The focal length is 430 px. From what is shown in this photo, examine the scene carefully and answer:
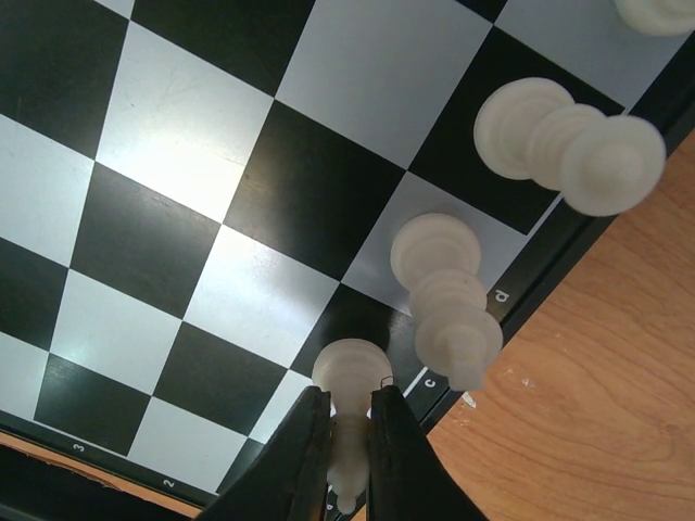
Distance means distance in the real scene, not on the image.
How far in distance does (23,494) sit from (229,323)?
6.35 inches

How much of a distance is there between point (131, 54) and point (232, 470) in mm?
123

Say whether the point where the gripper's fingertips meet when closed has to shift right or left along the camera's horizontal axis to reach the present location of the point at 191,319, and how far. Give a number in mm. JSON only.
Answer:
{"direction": "left", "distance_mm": 43}

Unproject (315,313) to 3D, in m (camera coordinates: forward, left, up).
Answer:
(0.109, 0.008, -0.014)

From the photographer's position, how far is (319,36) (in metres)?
0.082

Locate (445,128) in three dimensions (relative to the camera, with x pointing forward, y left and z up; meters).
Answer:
(0.088, -0.020, 0.027)

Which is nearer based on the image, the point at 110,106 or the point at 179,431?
the point at 110,106

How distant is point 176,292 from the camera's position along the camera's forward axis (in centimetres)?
11.0

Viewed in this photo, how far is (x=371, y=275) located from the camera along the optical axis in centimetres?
10.4

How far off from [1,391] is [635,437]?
0.206 meters

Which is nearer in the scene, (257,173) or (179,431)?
(257,173)

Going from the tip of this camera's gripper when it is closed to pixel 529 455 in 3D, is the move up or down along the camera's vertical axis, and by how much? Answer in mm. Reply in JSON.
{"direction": "down", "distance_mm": 35}

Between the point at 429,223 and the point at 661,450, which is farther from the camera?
the point at 661,450

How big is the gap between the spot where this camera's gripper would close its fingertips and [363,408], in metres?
0.004

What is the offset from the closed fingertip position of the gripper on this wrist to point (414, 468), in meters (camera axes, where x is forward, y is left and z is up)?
(-0.035, -0.008, 0.004)

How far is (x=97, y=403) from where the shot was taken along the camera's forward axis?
0.426ft

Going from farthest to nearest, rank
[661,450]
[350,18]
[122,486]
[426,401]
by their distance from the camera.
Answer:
[122,486] > [661,450] > [426,401] > [350,18]

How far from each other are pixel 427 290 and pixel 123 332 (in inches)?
3.50

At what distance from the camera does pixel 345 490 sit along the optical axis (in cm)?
7.9

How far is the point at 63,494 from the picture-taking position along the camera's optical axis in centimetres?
19.1

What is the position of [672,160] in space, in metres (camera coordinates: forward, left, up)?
(0.103, -0.080, 0.025)

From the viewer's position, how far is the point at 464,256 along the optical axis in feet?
0.290

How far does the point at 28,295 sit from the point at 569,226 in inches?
5.45

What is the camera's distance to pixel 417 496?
0.054 metres

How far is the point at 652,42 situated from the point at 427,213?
0.052 metres

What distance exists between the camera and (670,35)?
0.075 metres

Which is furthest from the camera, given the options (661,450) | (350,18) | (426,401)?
(661,450)
